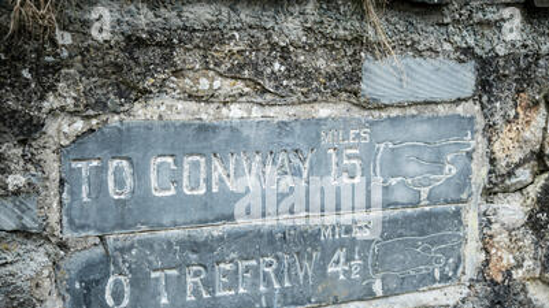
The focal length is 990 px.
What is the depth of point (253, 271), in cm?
181.6
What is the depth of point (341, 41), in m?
1.800
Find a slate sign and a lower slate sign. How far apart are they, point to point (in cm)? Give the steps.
Slate sign: at (262, 218), depth ≈ 180.1 cm
Lower slate sign: at (258, 268), depth ≈ 181.8 cm
Difference across the image ≈ 9.3 cm
Depth difference = 181.8 - 180.1 = 1.7 cm
Distance = √(difference across the image² + depth difference²) = √(9.3² + 1.7²) = 9.5 cm
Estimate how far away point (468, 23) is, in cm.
189.1
